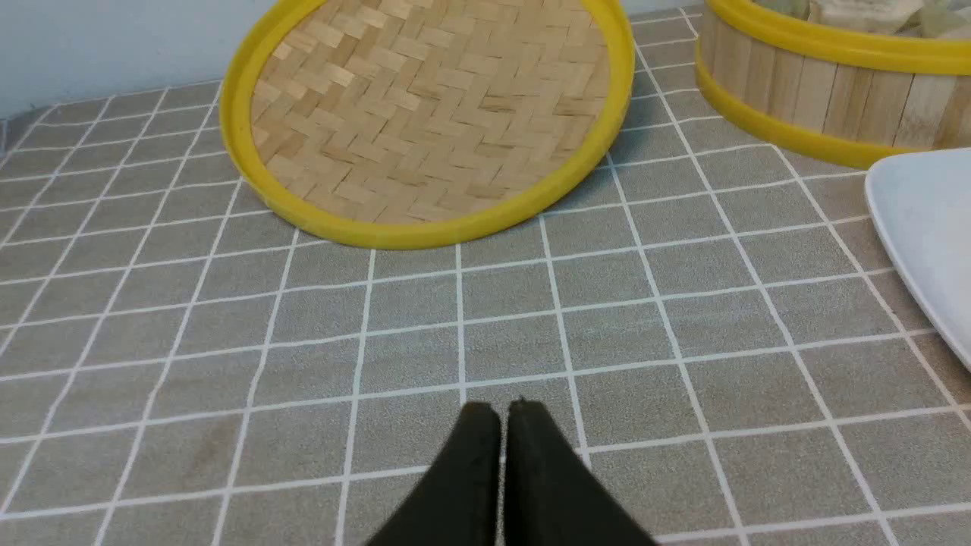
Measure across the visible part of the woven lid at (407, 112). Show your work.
Actual size: about 22.7 cm
Edge pixels: (250, 112), (599, 112)
Apparent size = 599 - 250 = 349 px
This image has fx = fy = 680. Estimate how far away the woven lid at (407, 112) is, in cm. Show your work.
Distance from the camera = focal length * actual size / apparent size = 680 * 22.7 / 349 = 44.2 cm
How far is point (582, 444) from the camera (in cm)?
27.3
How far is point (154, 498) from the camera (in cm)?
27.7
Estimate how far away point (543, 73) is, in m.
0.447
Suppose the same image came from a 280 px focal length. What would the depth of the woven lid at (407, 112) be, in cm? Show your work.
Distance from the camera = focal length * actual size / apparent size = 280 * 22.7 / 349 = 18.2 cm
